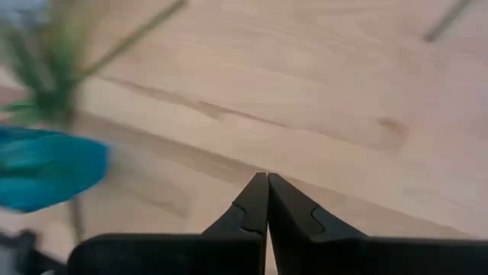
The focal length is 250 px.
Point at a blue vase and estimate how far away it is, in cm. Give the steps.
Pixel: (53, 161)
Opposite edges: (54, 131), (54, 204)
Size in pixels = 204 − 131 = 73 px
True size ≈ 6.5 cm
Distance = focal length × true size / size in pixels = 250 × 6.5 / 73 = 22.3 cm
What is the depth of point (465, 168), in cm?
20.5
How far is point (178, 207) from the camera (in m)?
0.264
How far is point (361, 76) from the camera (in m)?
0.223
